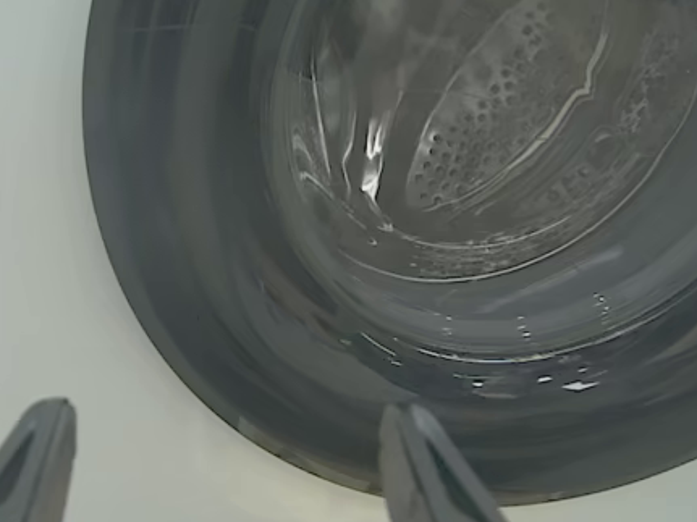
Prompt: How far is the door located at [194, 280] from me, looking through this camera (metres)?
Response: 0.443 metres

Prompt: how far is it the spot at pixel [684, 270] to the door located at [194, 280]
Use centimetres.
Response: 30.8 centimetres

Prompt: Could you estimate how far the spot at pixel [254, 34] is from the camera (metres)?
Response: 0.417 metres

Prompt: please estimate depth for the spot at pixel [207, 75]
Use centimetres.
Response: 40.6 centimetres

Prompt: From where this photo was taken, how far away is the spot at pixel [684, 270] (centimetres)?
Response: 53.5 centimetres

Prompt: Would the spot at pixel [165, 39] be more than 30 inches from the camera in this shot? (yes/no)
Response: no

